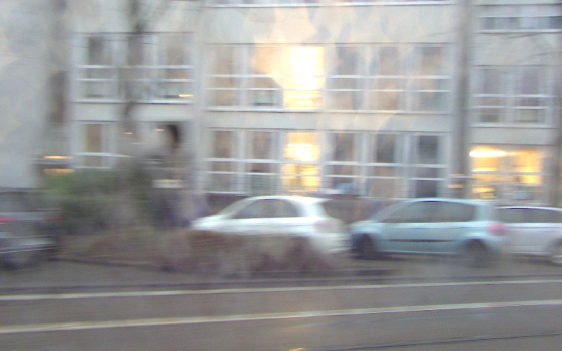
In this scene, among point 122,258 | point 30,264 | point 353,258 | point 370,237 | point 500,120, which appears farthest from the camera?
point 500,120

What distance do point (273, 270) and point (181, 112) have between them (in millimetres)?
13531

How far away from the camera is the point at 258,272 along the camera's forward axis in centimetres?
886

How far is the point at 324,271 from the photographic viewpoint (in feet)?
30.9

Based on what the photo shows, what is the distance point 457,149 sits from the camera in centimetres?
2705

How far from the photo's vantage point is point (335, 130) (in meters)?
27.2

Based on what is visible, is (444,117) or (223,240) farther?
(444,117)

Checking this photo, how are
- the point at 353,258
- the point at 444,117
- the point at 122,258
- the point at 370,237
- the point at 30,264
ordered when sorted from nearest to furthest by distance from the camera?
the point at 30,264, the point at 122,258, the point at 353,258, the point at 370,237, the point at 444,117

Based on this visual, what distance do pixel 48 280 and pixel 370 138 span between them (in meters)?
19.5

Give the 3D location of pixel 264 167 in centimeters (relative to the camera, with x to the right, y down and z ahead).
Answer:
(-86, -40, 2534)

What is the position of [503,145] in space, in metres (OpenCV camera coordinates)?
(11.10, -1.41, 26.32)

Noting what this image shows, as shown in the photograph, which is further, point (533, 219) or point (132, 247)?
point (533, 219)

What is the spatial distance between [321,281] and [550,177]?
34.2 ft

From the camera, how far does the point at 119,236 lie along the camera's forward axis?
34.4 feet

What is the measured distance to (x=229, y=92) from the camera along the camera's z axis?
91.2ft

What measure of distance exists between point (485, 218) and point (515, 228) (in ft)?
7.15

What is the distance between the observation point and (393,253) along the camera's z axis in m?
13.2

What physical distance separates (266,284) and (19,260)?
15.4 ft

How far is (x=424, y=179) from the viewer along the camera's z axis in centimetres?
2252

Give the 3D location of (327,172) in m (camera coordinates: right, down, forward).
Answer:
(2.06, -0.09, 22.74)

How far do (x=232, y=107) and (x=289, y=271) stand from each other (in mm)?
14732

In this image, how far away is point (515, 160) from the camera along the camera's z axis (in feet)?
76.1

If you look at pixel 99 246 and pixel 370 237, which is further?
pixel 370 237
